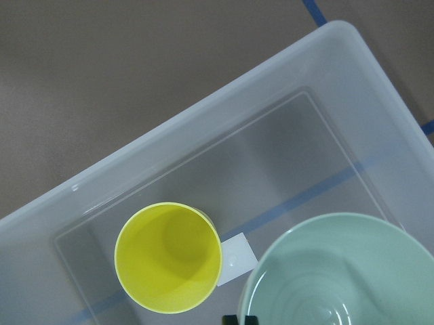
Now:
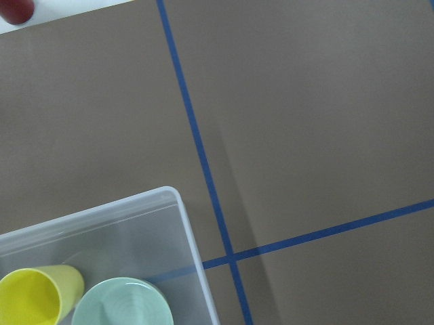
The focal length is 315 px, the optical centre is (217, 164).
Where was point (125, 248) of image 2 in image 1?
[252, 166]
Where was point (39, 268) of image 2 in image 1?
[168, 202]
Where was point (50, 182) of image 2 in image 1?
[127, 108]
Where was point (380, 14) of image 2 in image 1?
out of view
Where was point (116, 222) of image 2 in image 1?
[230, 136]
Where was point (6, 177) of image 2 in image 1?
[68, 118]
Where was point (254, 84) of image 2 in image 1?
out of view
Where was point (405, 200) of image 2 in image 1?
out of view
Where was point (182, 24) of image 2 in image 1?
out of view
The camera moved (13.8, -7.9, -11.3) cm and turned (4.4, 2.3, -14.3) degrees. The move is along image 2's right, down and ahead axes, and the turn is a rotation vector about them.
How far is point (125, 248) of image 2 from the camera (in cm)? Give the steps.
Same point in image 1: (252, 166)
Lens distortion: small
Without the rotation = (252, 166) rotated by (-4.4, -2.3, 14.3) degrees = (235, 197)
Parallax in x = 235 - 125 = 110 px
Pixels from centre = 235 - 217 = 18 px
Depth = (focal length × move right - pixels from centre × move ahead) / parallax = (315 × 13.8 - 18 × (-11.3)) / 110 = (4347 - (-203.4)) / 110 = 4550.4 / 110 = 41.4 cm
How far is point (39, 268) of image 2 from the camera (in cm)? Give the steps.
Same point in image 1: (168, 202)
Lens distortion: small
Without the rotation = (168, 202) rotated by (-4.4, -2.3, 14.3) degrees = (143, 212)
Parallax in x = 143 - 39 = 104 px
Pixels from centre = 143 - 217 = -74 px
Depth = (focal length × move right - pixels from centre × move ahead) / parallax = (315 × 13.8 - (-74) × (-11.3)) / 104 = (4347 - 836.2) / 104 = 3510.8 / 104 = 33.8 cm
